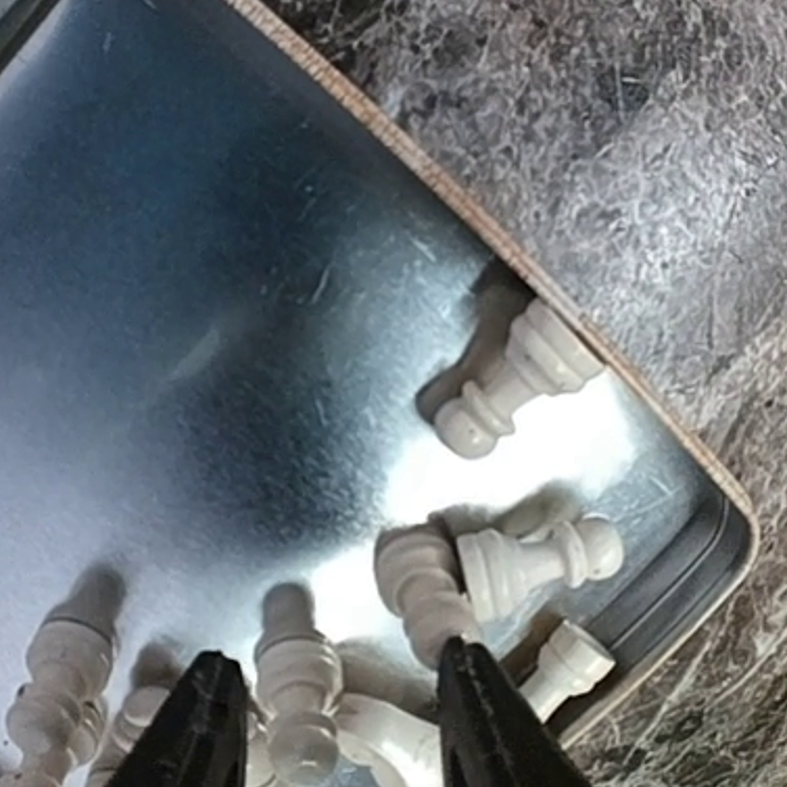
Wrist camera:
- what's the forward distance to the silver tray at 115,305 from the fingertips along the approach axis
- 3.9 centimeters more.
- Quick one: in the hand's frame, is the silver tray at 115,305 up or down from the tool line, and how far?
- You'd move 4.0 centimeters up.
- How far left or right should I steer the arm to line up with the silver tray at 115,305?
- Looks like 3.7 centimeters to the left.
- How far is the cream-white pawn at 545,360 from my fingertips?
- Close to 5.4 centimeters.
